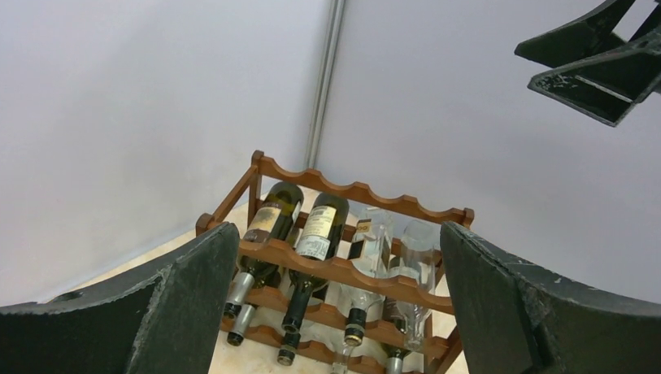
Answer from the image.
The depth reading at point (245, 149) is 90 cm.
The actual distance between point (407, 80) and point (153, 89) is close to 55 cm.
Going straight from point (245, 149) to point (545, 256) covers 76 cm.
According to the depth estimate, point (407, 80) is 84 cm from the camera.
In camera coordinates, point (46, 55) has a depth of 49 cm.
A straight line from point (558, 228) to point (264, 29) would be 77 cm long.
